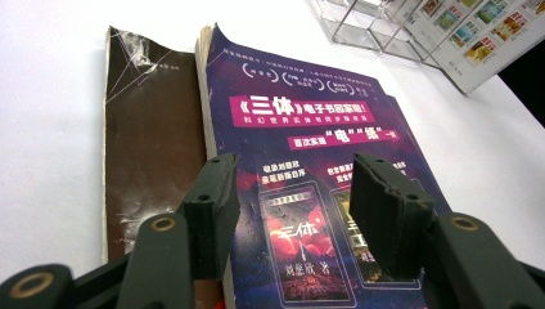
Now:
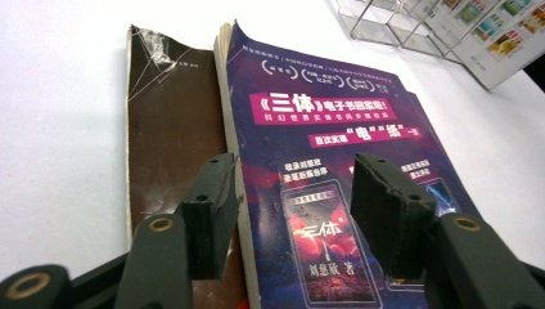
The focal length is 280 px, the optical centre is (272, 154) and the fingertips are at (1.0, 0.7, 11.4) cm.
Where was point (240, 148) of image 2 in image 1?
[218, 150]
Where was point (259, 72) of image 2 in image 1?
[239, 75]
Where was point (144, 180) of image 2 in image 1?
[121, 182]
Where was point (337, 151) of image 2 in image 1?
[315, 153]
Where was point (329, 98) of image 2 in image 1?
[309, 101]
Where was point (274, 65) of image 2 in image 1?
[255, 68]
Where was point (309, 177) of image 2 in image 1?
[287, 178]
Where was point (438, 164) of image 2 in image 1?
[415, 165]
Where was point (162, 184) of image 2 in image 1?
[140, 186]
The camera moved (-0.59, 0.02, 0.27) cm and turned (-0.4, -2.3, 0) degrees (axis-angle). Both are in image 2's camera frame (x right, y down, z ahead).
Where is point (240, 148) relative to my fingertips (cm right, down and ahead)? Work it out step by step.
In image 1: (218, 150)
Lens distortion: small
With the camera's turn undone = (218, 150) rotated by (0.4, 2.3, 0) degrees = (230, 148)
Disparity in x = 230 - 240 = -10 px
Pixels from centre = 230 - 272 = -42 px
Depth = (focal length * move right - pixels from centre * move ahead) / disparity = (280 * (-0.59) - (-42) * 0.27) / (-10) = (-165.2 - (-11.34)) / (-10) = -153.86 / (-10) = 15.4 cm
Right of the camera = (x - centre x) * depth / focal length = (240 - 272) * 15.4 / 280 = -1.8 cm
Down from the camera = (y - centre y) * depth / focal length = (148 - 154) * 15.4 / 280 = -0.3 cm
From the fingertips = (right, down, depth) - fingertips = (-1.8, -0.3, 15.4) - (1.0, 0.7, 11.4) = (-2.8, -1.0, 4.0) cm
If I closed now, would that point be between the fingertips? no
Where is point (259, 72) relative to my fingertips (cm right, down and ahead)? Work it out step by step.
In image 1: (239, 75)
Lens distortion: small
With the camera's turn undone = (239, 75) rotated by (0.4, 2.3, 0) degrees = (250, 73)
Disparity in x = 250 - 259 = -9 px, too small to triangulate
Estimated depth: about 19.3 cm
Right of the camera = (x - centre x) * depth / focal length = (259 - 272) * 19.3 / 280 = -0.9 cm
Down from the camera = (y - centre y) * depth / focal length = (72 - 154) * 19.3 / 280 = -5.7 cm
From the fingertips = (right, down, depth) - fingertips = (-0.9, -5.7, 19.3) - (1.0, 0.7, 11.4) = (-1.9, -6.4, 7.9) cm
If I closed now, would that point be between the fingertips? no
